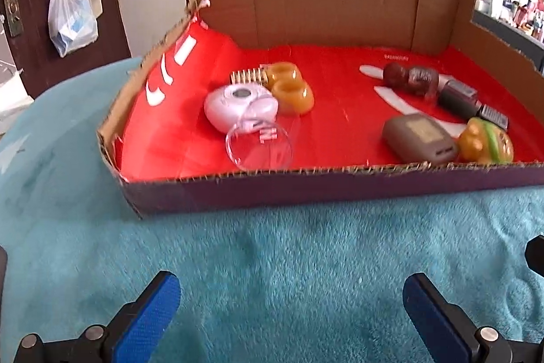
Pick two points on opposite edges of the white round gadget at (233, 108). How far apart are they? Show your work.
Actual size ≈ 5.0 cm
Opposite edges: (205, 115), (274, 98)
Size in the image = √((274 − 205)² + (115 − 98)²) = 71 px
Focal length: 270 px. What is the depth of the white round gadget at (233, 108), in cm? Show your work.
Depth = focal length × actual size / size in the image = 270 × 5.0 / 71 = 19.0 cm
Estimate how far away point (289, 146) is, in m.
0.185
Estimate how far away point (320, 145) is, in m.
0.185
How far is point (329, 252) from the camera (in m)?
0.138
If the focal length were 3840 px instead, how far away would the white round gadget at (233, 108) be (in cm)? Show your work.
Depth = focal length × actual size / size in the image = 3840 × 5.0 / 71 = 270.4 cm
